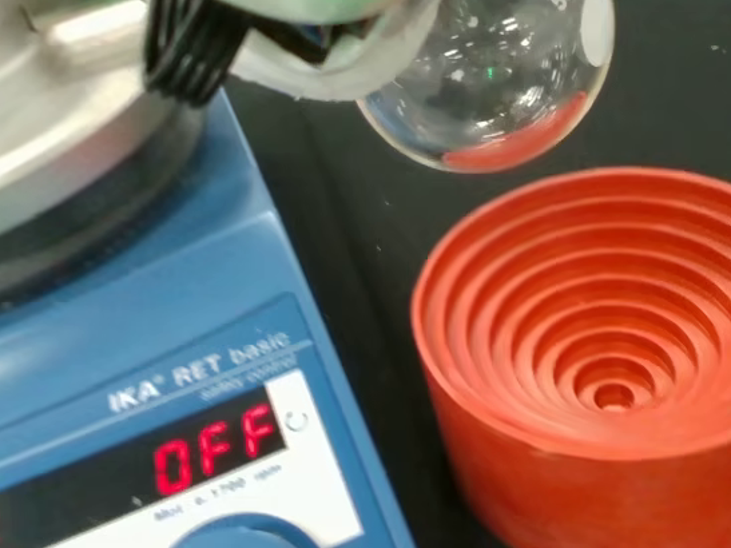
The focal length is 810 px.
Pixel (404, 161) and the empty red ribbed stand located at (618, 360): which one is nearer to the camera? empty red ribbed stand located at (618, 360)
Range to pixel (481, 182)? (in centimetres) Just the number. 32
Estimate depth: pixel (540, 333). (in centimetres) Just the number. 22
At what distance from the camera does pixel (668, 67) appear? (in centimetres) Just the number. 35
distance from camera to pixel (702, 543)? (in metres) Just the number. 0.18
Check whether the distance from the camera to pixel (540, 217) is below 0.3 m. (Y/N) Y
